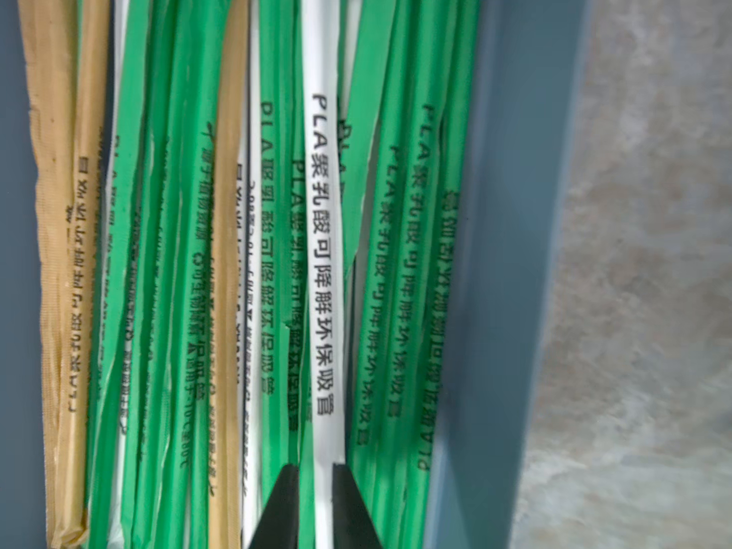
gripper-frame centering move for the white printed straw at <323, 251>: Left by 0.003 metres, up by 0.051 metres.
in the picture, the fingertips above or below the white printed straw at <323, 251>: Below.
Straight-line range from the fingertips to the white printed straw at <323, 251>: 0.063 metres.
